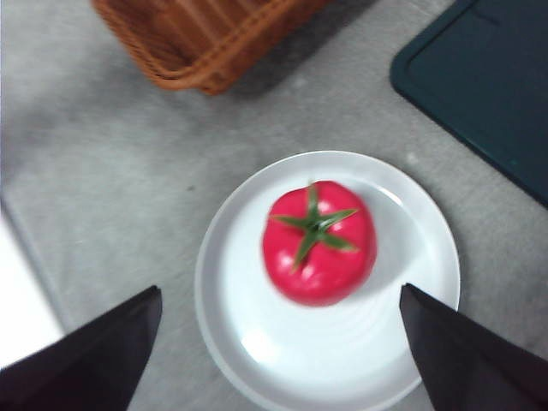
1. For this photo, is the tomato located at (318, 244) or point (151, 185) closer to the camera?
tomato located at (318, 244)
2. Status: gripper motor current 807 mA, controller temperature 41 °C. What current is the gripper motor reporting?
The gripper motor is reporting 807 mA.
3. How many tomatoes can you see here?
There is one tomato.
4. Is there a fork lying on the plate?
No, there isn't.
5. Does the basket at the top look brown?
Yes, it's brown.
